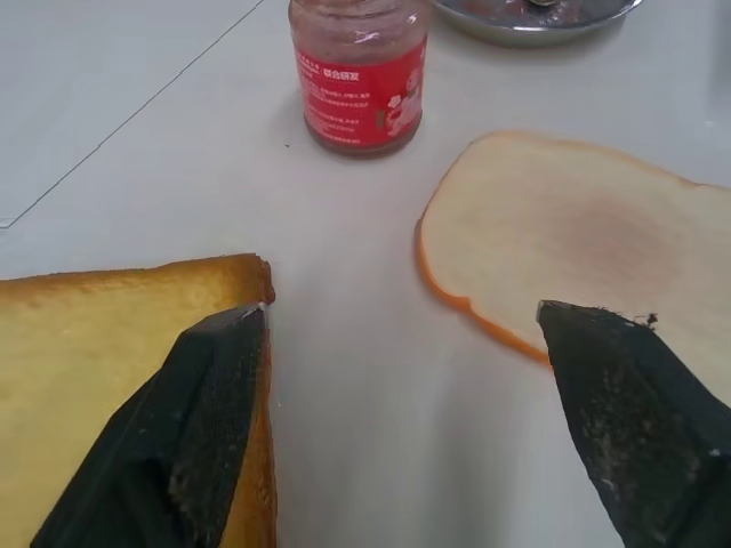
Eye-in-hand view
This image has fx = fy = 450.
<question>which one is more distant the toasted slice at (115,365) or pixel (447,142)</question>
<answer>pixel (447,142)</answer>
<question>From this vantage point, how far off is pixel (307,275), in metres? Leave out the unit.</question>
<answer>0.182</answer>
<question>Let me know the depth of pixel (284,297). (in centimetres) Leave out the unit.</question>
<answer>17.6</answer>
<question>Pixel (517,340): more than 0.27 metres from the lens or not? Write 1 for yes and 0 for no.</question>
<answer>0</answer>
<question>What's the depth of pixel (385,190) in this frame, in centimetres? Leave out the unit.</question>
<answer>20.4</answer>
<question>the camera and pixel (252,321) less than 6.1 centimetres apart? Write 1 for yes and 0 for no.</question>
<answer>0</answer>
